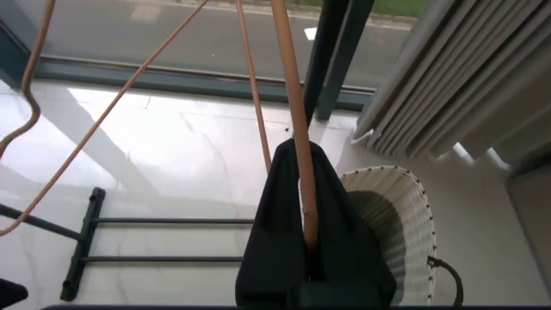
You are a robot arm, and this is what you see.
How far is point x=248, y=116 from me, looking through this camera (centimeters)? 133.3 centimeters
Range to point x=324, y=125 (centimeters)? 134.4 centimeters
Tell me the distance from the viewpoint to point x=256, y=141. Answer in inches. 50.4 inches
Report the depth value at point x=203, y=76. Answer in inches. 53.5 inches
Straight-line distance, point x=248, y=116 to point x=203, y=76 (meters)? 0.301 meters
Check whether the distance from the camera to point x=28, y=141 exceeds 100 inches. no
